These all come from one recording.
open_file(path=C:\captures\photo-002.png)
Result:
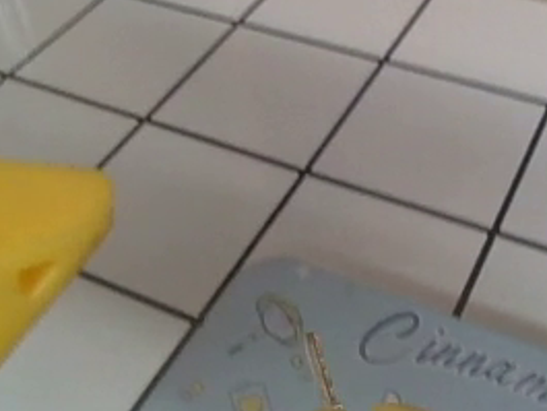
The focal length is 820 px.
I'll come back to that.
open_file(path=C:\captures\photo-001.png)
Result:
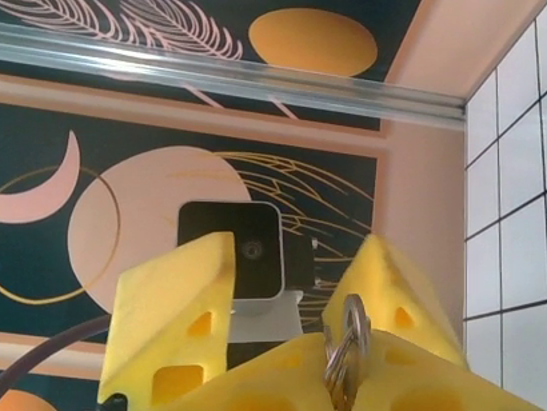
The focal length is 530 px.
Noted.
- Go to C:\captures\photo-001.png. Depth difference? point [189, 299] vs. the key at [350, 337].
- about 0.024 meters
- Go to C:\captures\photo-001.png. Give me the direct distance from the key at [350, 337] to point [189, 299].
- about 0.039 meters
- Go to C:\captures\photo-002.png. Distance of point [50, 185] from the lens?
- about 0.127 meters
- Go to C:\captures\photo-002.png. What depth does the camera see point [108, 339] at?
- about 0.357 meters
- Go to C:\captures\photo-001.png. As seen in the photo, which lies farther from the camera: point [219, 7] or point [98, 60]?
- point [98, 60]
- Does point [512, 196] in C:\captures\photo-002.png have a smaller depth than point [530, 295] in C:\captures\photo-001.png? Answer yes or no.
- yes
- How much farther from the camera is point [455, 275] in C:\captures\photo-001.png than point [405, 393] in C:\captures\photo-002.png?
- 0.448 meters
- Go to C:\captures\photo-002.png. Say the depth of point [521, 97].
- about 0.437 meters
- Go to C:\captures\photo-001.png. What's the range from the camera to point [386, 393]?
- about 0.071 meters
